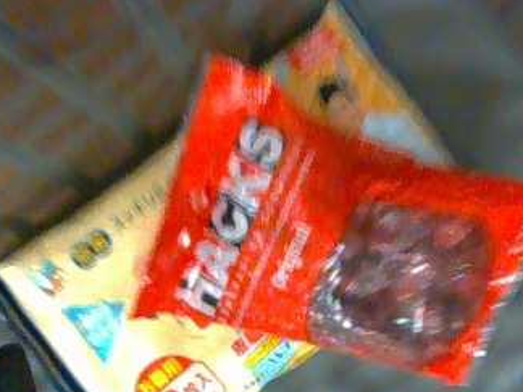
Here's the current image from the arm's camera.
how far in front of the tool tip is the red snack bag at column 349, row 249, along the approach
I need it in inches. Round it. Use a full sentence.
In the pointing direction, the distance still to close between the jaws and the red snack bag at column 349, row 249 is 5 inches.
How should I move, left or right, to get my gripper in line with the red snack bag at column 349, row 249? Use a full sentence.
To bring the tool in line with the red snack bag at column 349, row 249, nudge it right.
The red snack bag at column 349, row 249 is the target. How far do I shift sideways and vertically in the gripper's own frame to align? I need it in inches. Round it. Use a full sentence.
In the gripper's own frame, pointing the fingers straight at the red snack bag at column 349, row 249 calls for a shift of 1 inch right and 2 inches down.
